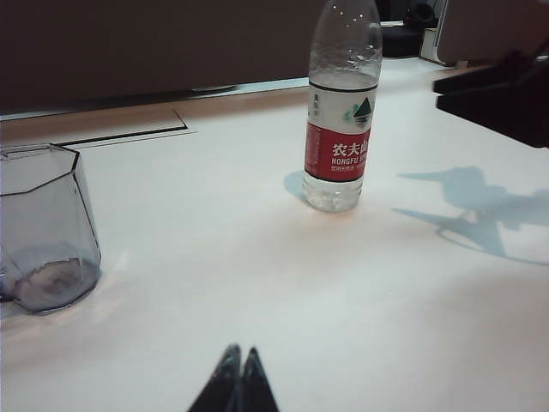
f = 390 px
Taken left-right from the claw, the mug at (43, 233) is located 15 centimeters to the left.
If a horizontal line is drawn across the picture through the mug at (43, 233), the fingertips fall below it.
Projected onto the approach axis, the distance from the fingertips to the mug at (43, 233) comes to 15 centimeters.
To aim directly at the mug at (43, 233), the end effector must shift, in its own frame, down.
